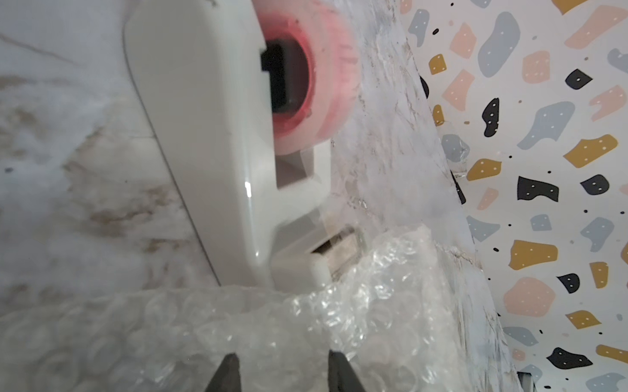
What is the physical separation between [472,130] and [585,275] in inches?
8.49

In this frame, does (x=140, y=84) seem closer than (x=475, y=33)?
Yes

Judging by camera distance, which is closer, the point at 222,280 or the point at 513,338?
the point at 222,280

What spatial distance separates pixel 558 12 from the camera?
0.326m

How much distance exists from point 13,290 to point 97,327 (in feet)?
0.072

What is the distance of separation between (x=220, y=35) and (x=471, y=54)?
38.5cm

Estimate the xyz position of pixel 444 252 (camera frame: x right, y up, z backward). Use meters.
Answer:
(0.128, -0.054, -0.300)

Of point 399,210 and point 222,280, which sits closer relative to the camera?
point 222,280

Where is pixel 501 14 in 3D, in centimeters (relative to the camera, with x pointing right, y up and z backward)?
(20.8, 19.1, -34.6)

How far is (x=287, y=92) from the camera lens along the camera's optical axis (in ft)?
0.286

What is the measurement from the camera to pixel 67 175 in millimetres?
79

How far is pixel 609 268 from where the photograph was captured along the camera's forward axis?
1.222ft

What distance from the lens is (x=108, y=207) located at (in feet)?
0.279

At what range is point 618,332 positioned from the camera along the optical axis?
387 mm

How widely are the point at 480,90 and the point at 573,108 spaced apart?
92mm

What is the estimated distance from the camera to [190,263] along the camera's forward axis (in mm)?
101

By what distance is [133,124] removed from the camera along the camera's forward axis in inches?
3.75
